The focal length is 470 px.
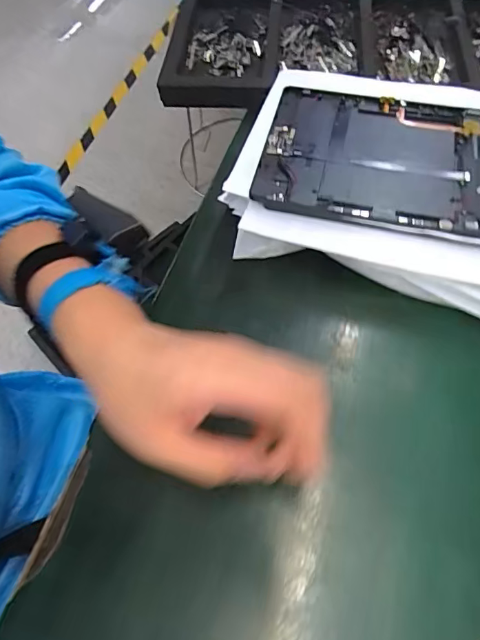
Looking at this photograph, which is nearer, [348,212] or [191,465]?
[191,465]

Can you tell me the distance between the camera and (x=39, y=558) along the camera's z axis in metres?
0.350

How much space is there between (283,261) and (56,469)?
0.313 metres

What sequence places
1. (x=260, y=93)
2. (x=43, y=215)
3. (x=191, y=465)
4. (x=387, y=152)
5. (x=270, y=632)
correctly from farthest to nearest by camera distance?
(x=260, y=93) → (x=387, y=152) → (x=43, y=215) → (x=270, y=632) → (x=191, y=465)

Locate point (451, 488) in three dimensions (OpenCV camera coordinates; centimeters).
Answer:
(15.7, 12.4, 35.6)

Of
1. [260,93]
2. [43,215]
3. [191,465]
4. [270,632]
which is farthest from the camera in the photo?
[260,93]

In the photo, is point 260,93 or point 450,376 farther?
point 260,93

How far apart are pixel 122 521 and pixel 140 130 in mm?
1505

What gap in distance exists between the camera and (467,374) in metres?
0.376

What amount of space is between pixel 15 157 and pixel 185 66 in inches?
11.85

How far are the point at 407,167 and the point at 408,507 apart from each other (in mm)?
277

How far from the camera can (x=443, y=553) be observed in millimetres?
340

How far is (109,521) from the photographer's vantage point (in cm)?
43.2

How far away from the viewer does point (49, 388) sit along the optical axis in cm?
62.7

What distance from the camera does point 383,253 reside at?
368mm

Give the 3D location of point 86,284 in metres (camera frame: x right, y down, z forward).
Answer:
(-0.103, -0.025, 0.321)

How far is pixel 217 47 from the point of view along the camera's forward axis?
0.583m

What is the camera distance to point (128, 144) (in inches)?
65.90

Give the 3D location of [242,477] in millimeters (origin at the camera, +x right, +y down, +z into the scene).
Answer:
(2, 90, 280)

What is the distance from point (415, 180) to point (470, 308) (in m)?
0.118

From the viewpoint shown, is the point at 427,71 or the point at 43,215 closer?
the point at 43,215

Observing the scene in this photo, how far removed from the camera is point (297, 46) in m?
0.571

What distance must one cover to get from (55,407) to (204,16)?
573 mm
